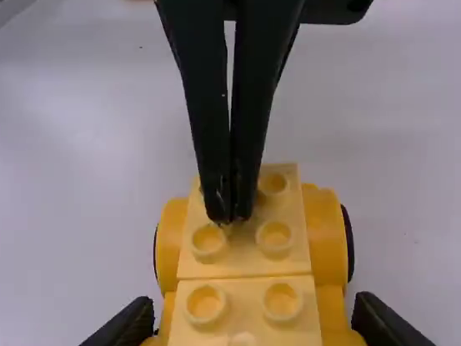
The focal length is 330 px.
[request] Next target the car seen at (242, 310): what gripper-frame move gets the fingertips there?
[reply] left 4 mm, up 18 mm, back 16 mm
